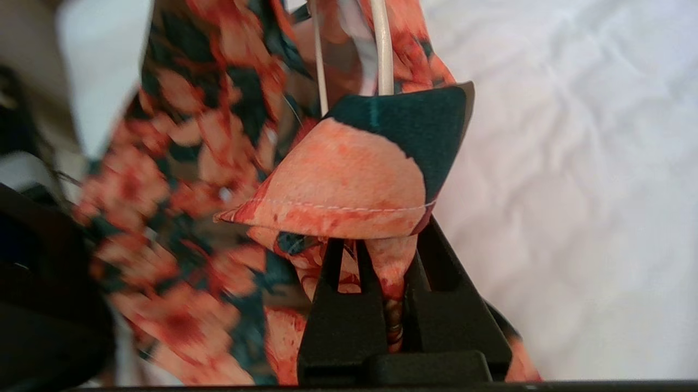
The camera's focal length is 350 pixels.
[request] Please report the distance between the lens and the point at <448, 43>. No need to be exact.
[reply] Somewhere near 41 cm.
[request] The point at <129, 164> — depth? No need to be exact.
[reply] 45 cm.
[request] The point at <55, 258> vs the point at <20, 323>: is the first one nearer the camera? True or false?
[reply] False
